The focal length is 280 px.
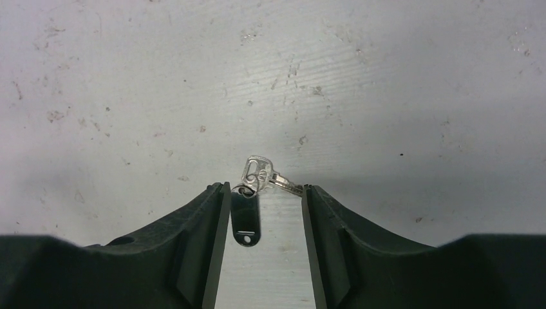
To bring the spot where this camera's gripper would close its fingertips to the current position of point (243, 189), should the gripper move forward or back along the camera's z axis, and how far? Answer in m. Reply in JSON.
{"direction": "forward", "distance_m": 0.061}

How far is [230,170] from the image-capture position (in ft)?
0.694

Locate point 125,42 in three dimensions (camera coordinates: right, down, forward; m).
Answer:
(-0.118, -0.091, 0.224)

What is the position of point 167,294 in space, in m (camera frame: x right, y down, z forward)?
(-0.024, 0.033, 0.065)

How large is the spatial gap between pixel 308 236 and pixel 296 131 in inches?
3.11

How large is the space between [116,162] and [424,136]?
24.3 cm

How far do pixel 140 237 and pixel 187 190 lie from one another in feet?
0.504

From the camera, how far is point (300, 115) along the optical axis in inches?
7.45

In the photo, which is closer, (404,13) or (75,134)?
(404,13)

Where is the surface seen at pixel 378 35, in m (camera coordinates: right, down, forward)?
(0.065, -0.072, 0.167)

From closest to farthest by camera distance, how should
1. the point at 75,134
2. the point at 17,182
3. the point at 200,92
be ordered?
the point at 200,92
the point at 75,134
the point at 17,182

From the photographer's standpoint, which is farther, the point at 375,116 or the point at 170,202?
the point at 170,202

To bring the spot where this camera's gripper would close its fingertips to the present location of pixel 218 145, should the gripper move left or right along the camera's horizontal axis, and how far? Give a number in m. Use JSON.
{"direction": "left", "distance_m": 0.037}

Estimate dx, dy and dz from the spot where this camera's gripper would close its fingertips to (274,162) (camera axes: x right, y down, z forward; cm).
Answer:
(0.6, -1.2, 5.0)

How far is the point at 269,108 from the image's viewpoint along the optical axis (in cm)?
19.5

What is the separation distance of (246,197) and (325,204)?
108 mm

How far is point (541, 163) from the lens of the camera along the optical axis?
152 mm

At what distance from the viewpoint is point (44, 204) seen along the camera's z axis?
0.283 meters

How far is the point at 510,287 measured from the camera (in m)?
0.031

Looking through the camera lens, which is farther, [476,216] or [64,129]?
[64,129]

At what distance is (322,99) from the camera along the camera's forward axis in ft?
0.600

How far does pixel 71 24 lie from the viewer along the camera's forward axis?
23.8cm

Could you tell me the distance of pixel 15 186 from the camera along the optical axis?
0.293 m

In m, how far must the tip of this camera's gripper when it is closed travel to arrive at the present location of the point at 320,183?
0.056

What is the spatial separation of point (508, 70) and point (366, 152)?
0.087m

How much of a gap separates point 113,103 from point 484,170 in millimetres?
274

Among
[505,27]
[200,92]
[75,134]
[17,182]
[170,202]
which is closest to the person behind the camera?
[505,27]
